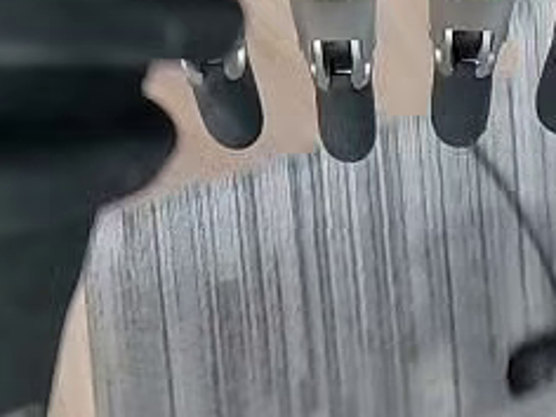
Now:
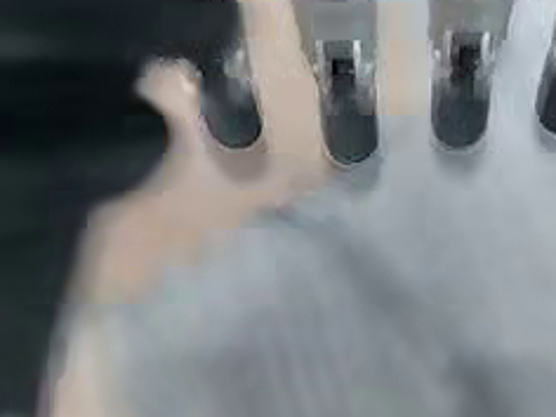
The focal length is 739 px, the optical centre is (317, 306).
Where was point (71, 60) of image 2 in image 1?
on the gripper
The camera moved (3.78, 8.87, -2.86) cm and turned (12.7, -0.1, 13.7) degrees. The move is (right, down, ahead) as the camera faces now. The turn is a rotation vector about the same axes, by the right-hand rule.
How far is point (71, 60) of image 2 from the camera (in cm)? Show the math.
In image 1: it moves with the camera, so can't triangulate
Depth by eye: about 6.5 cm
